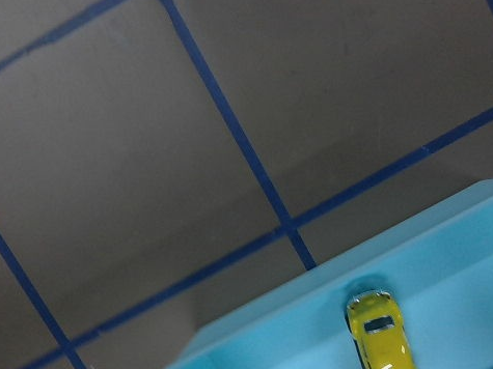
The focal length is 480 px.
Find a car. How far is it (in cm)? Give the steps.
Position in the image: (374, 319)
Endpoints: (360, 356), (407, 341)
Span in pixels = sqrt((407 - 360)^2 + (356 - 341)^2) = 49 px
Actual span: about 4.2 cm
Distance from the camera = focal length * actual span / span in pixels = 480 * 4.2 / 49 = 41.1 cm
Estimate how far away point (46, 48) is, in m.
0.42
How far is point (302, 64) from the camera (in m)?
0.41
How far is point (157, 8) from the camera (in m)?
0.41
